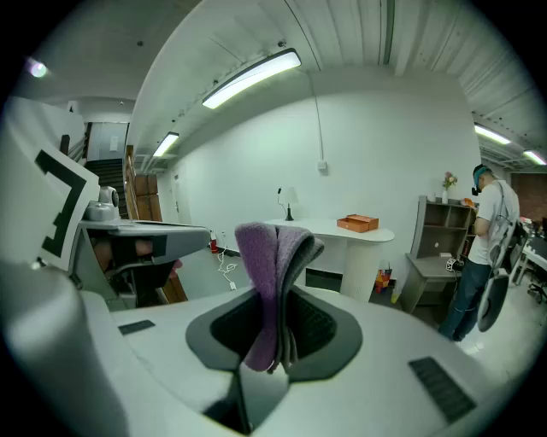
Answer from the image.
**Question:** Between the purple cloth at [268, 255] and point [322, 183], what's the distance? Tell me briefly.
**Answer:** Straight-line distance, the purple cloth at [268, 255] to point [322, 183]: 1.37 metres.

**Question:** Check: point [303, 124] nearer than 0.5 metres to camera? (Y/N)
**Answer:** N

**Question:** From the camera, how far is the purple cloth at [268, 255]? Answer in a sentence.
**Answer:** The purple cloth at [268, 255] has a depth from the camera of 0.10 metres.

**Question:** Which is closest to the camera between point [255, 152] and point [161, 197]? Answer in a sentence.
**Answer:** Of point [161, 197] and point [255, 152], the one nearer the lens is point [255, 152].

**Question:** How do point [227, 220] and point [355, 267] compare, which is closer to the camera? Answer in a sentence.
**Answer:** Depth-wise, of point [227, 220] and point [355, 267], the nearer is point [355, 267].

